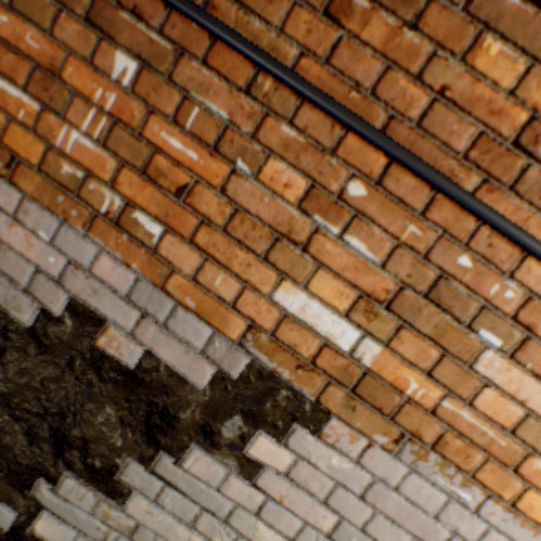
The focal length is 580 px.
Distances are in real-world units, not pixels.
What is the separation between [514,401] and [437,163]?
0.75 metres

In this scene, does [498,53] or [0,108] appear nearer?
[498,53]

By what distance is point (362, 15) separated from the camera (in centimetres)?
174

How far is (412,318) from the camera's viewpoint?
5.95 ft

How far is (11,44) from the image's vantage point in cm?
197

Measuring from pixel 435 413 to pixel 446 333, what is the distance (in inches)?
10.2

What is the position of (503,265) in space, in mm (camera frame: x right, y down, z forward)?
(673, 1, 1748)

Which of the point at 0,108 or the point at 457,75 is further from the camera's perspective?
the point at 0,108

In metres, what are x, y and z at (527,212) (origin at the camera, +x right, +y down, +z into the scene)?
(0.72, -0.14, 1.72)

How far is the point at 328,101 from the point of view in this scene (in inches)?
69.2

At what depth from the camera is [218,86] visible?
73.3 inches

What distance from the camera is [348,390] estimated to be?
1857 mm

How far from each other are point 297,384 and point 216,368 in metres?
0.27

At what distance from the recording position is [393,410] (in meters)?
1.84

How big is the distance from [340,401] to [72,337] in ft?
3.09

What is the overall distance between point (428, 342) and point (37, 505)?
4.97 feet

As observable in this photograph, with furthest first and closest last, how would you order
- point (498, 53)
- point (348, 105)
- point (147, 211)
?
point (147, 211) → point (348, 105) → point (498, 53)

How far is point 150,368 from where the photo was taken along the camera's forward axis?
195 centimetres

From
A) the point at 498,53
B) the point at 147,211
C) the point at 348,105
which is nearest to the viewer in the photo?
the point at 498,53

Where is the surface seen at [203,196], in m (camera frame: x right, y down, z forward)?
(-0.21, -0.22, 1.90)

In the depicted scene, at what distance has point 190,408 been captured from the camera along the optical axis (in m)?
1.93

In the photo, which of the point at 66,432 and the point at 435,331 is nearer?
the point at 435,331

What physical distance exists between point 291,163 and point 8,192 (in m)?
0.96
